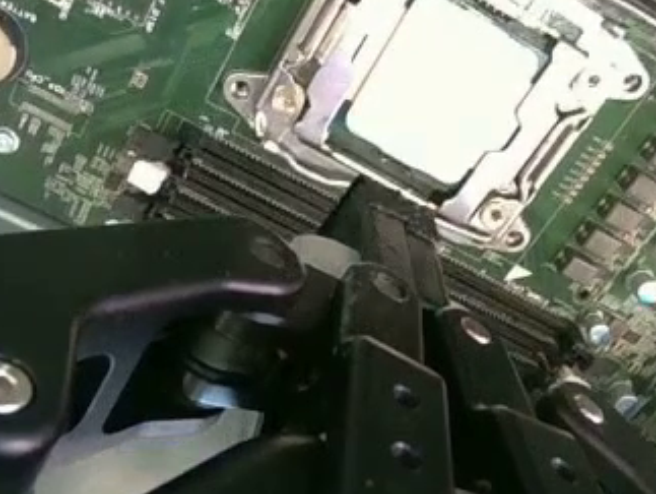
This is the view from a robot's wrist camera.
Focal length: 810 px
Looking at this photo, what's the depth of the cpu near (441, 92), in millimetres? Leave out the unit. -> 220
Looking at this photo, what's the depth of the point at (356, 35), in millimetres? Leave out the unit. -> 214
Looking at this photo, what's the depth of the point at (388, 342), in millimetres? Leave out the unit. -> 110
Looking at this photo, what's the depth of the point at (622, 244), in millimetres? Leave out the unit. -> 251
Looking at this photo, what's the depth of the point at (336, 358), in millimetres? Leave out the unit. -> 102
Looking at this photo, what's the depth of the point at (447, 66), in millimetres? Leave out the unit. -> 217
